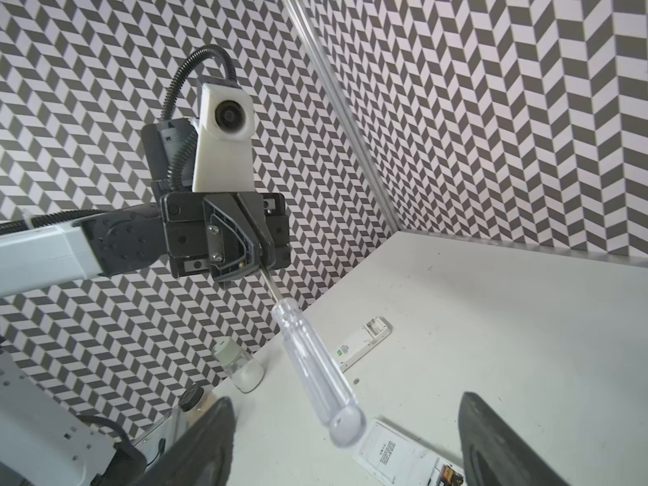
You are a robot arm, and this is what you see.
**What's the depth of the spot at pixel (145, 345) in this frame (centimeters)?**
67.6 cm

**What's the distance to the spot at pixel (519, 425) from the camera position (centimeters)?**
26.9 cm

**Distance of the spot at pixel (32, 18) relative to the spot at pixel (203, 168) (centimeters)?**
62.3 cm

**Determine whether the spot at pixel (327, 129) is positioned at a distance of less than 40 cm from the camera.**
nope

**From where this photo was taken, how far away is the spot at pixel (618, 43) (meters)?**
0.277 m

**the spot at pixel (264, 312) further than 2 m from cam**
nope

